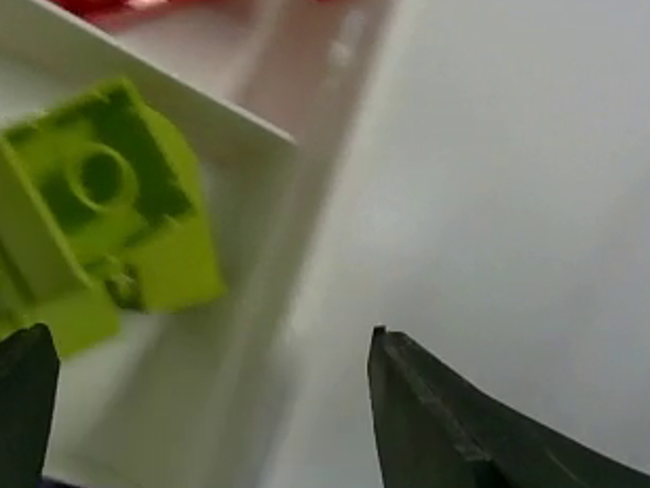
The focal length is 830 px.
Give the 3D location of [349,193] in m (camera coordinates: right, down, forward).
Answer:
(0.005, -0.011, 0.176)

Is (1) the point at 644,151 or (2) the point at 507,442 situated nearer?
(2) the point at 507,442

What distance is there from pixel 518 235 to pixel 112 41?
0.163 metres

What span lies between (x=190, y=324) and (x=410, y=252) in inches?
3.44

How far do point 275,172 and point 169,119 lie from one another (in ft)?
0.090

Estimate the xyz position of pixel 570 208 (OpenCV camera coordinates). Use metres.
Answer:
(0.085, -0.013, 0.299)

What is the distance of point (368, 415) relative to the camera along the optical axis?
0.249m

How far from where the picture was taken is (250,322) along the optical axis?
176mm

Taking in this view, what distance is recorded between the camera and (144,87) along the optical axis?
0.181 m

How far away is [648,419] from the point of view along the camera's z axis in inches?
12.45

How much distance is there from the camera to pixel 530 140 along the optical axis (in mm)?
289

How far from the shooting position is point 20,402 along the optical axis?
0.125 meters

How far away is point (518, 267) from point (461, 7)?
88mm

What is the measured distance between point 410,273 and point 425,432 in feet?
0.498

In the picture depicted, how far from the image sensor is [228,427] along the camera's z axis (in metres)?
0.166

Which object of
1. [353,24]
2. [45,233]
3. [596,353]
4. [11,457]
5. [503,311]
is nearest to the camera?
[11,457]

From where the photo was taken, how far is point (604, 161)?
308 millimetres

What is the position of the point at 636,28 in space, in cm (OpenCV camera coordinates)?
(11.6, -8.1, 32.1)

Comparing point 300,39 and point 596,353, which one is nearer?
point 300,39

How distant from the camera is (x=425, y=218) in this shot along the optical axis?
0.263m

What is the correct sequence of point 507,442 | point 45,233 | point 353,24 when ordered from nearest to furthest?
point 507,442 → point 45,233 → point 353,24

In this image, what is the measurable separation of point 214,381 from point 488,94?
0.151m
